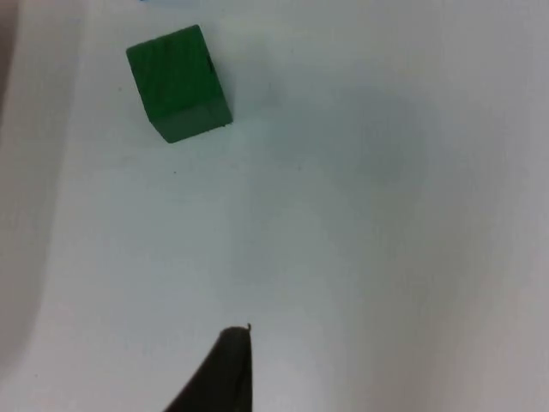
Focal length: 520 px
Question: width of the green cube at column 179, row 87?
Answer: 4.8 centimetres.

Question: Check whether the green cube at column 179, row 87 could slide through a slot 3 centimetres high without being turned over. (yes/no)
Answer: No.

